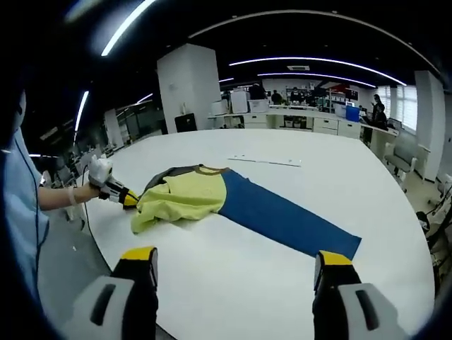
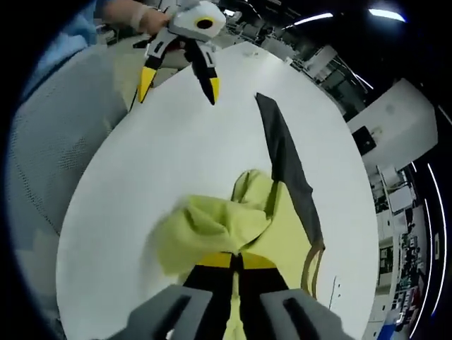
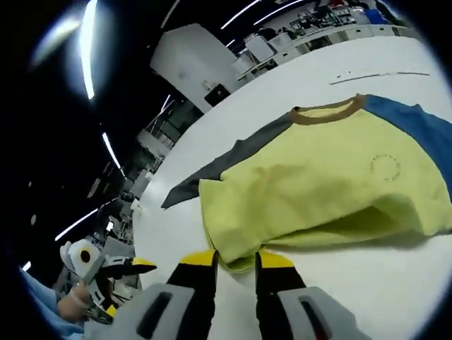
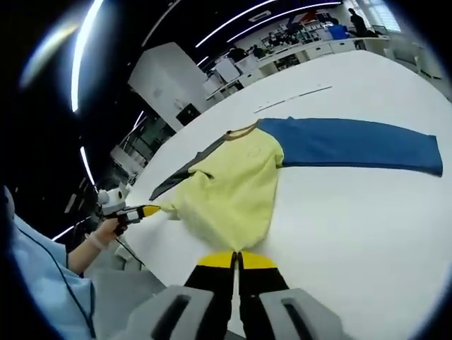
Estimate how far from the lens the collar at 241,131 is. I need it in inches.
17.2 in from the camera.
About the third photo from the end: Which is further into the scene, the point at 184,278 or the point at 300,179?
The farther one is the point at 300,179.
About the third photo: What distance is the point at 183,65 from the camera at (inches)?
Estimated at 80.9 in.
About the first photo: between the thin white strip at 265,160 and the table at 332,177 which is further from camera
The farther one is the thin white strip.
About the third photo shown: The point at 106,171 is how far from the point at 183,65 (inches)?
approx 185.5 in
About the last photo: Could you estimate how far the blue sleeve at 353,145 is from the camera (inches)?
It's 6.8 in away.
